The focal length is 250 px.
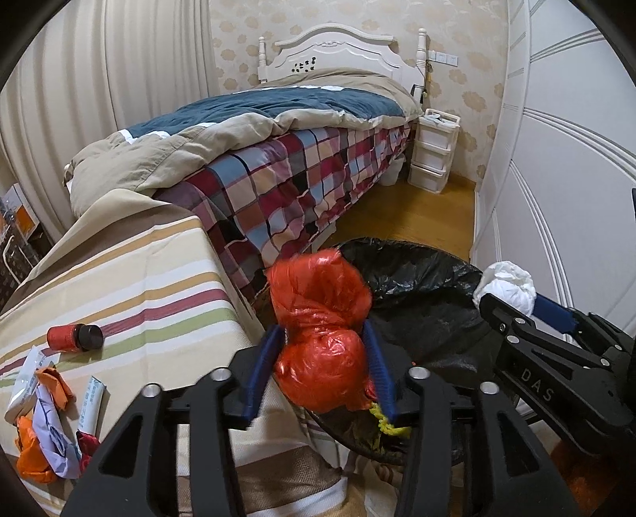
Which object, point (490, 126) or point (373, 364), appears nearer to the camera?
point (373, 364)

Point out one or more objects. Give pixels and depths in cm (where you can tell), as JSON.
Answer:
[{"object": "crumpled red plastic bag", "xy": [320, 318], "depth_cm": 10.4}, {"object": "red bottle", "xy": [74, 337]}, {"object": "striped tablecloth", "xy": [139, 286], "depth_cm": 16.9}, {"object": "tube", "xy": [90, 406]}]

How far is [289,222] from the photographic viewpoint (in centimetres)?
62.8

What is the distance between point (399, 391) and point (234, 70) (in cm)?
277.0

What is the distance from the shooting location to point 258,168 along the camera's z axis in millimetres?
470

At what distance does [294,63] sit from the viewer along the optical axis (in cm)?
161.9

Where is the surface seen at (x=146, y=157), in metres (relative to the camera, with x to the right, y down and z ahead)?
(-0.284, -0.180, 0.296)

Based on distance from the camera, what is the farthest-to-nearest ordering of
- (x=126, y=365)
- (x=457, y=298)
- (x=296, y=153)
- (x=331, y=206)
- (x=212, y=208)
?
(x=331, y=206)
(x=296, y=153)
(x=212, y=208)
(x=457, y=298)
(x=126, y=365)

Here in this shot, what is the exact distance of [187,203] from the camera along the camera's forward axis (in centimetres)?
35.6

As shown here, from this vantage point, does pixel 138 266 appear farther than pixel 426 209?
No

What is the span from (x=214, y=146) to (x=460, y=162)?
188.7 cm

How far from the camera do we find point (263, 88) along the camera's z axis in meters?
1.512

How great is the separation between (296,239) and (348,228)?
622 mm

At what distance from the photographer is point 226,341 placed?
14.1 centimetres

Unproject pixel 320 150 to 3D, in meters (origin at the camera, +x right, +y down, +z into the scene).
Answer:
(0.003, -0.335, 0.642)

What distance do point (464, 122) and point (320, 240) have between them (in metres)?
1.476

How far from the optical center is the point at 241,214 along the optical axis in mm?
473

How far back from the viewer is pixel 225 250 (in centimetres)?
46.8
